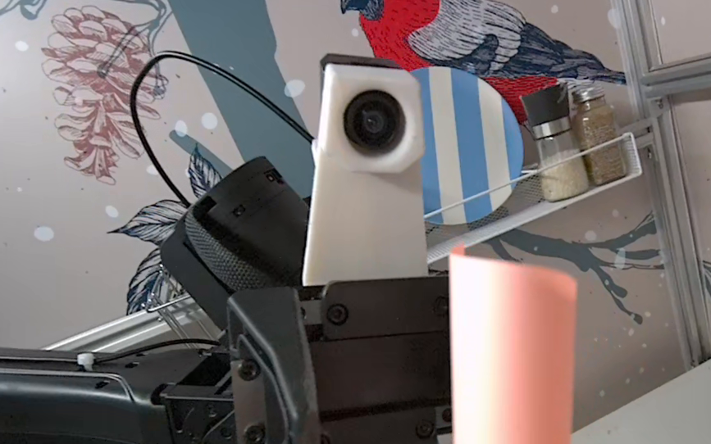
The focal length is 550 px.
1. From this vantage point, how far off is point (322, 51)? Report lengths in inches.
29.1 inches
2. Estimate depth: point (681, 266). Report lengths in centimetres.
78.6 centimetres
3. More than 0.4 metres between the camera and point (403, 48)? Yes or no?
yes
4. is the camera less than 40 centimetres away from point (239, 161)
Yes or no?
no
